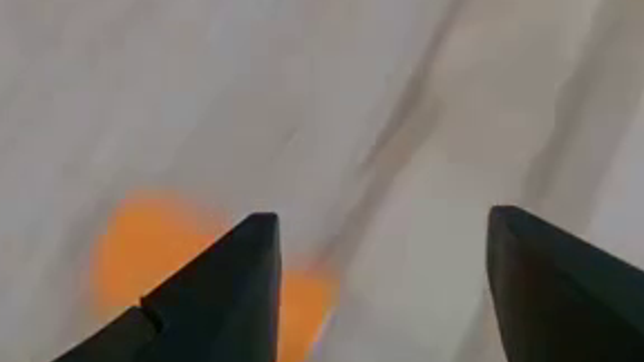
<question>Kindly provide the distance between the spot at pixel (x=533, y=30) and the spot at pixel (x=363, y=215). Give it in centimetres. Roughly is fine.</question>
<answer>9</answer>
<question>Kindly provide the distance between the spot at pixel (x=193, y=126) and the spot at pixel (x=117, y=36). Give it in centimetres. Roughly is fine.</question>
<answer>3</answer>
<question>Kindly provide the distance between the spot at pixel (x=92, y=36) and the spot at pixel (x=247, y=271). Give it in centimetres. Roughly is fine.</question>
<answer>13</answer>
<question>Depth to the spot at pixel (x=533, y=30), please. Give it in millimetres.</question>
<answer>237</answer>
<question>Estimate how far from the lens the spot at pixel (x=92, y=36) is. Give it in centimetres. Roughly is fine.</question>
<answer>19</answer>
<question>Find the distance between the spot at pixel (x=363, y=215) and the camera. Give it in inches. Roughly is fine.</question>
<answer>8</answer>
